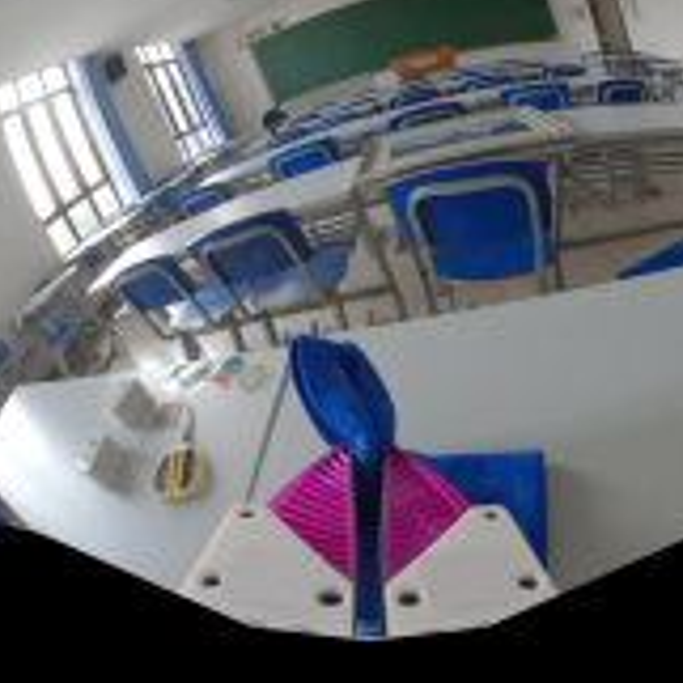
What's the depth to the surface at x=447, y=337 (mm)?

407

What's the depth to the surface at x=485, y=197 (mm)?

732

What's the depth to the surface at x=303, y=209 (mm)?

992

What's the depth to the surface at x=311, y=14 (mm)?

4468

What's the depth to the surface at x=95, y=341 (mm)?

3048

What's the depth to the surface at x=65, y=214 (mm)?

3318

